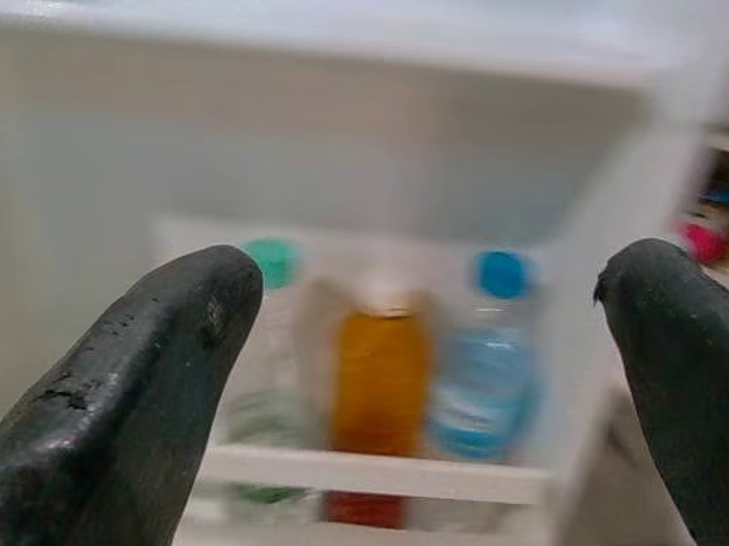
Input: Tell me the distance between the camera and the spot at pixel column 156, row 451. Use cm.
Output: 7
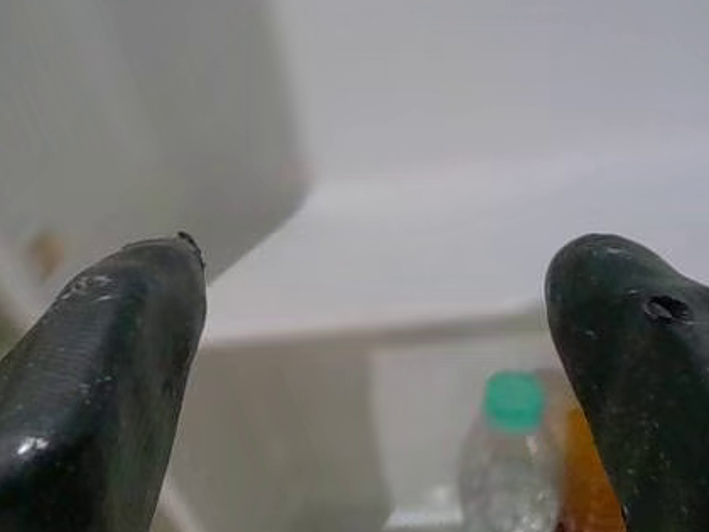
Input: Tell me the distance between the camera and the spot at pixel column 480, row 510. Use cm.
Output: 45
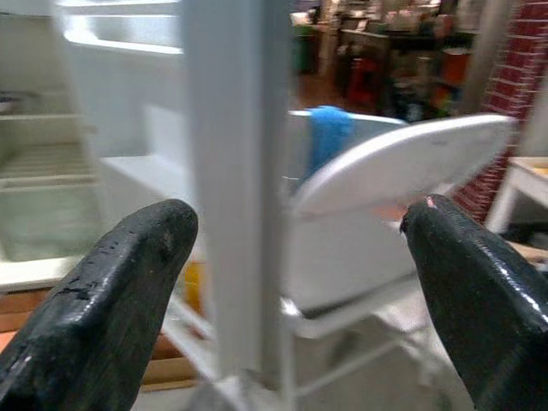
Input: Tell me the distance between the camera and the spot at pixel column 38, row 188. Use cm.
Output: 87
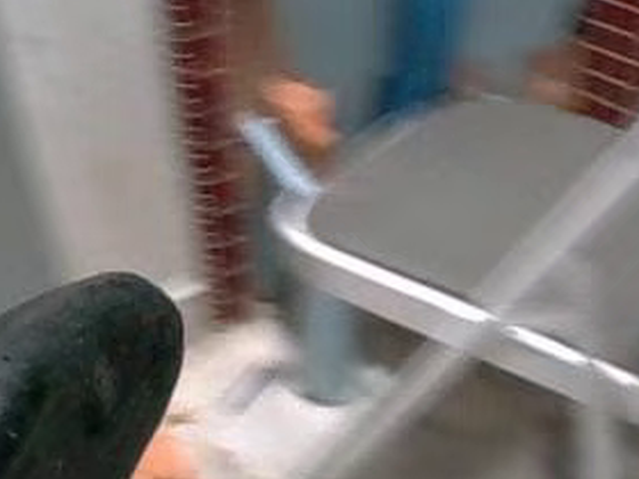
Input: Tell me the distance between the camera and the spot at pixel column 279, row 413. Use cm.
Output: 119
